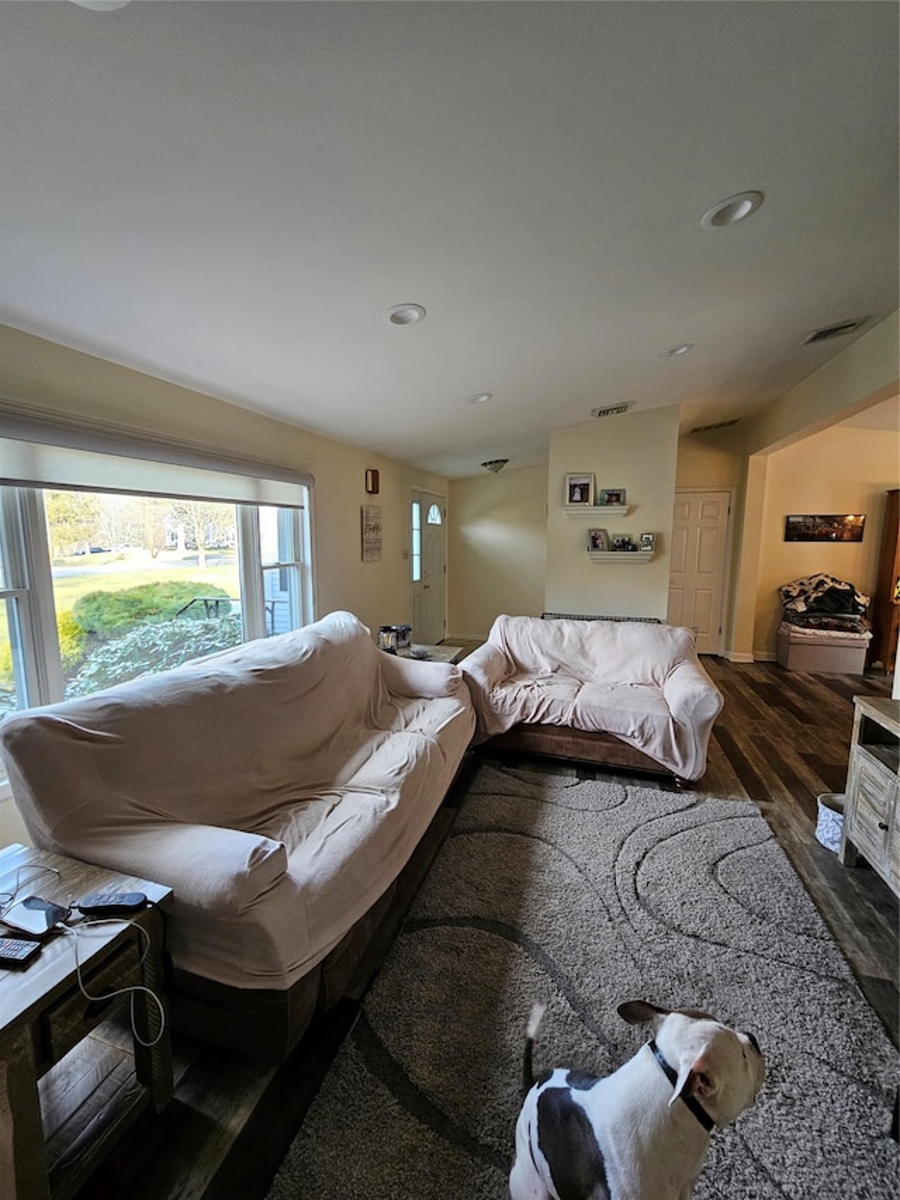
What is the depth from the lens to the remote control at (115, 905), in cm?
113.9
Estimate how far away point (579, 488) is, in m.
4.711
